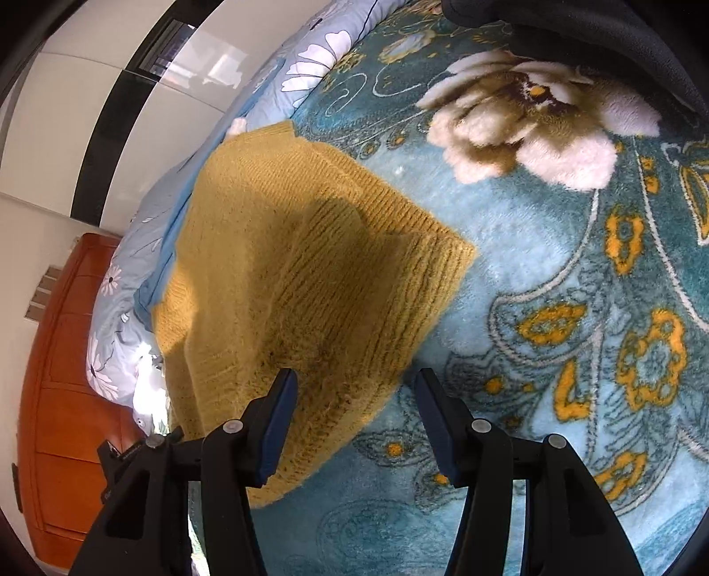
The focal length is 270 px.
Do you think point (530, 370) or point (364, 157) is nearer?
point (530, 370)

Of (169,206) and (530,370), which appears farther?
(169,206)

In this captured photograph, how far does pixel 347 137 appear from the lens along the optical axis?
22.0 cm

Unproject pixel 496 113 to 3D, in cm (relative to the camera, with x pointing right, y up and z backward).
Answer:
(8.4, 11.4, -11.5)

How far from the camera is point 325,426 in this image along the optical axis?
12.8 centimetres

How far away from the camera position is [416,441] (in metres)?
0.11

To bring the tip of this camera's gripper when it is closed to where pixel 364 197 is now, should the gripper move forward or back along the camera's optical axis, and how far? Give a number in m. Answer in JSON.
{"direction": "forward", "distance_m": 0.037}

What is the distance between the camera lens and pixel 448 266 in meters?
0.12

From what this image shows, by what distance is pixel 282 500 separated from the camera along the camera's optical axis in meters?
0.17

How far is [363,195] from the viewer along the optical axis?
16.7cm

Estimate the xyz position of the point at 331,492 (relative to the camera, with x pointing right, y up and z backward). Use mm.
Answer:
(-13, -115, -137)

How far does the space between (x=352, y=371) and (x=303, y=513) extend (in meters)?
0.12

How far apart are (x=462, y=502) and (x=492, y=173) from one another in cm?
15.6

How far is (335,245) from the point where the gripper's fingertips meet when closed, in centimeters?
7.2

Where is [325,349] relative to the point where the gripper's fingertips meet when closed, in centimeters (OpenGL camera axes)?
(-1.6, 1.4, -0.8)

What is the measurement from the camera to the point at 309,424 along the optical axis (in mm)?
130

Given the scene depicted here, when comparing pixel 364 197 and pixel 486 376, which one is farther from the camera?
pixel 364 197

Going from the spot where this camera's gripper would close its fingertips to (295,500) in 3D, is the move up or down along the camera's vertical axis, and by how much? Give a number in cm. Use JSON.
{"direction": "down", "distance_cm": 10.4}

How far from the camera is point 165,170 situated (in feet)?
4.12

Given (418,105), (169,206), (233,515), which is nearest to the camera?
(233,515)

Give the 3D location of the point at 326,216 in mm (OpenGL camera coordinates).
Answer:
(-15, 50, -149)

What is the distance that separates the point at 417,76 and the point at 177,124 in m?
1.69

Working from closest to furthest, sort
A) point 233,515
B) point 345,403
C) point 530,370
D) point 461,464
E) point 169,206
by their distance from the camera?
point 233,515 < point 461,464 < point 530,370 < point 345,403 < point 169,206

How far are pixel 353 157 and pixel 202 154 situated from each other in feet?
3.61

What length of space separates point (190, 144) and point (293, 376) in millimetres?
1798

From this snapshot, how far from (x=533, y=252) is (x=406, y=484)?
120 mm

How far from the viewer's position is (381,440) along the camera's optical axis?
126 mm
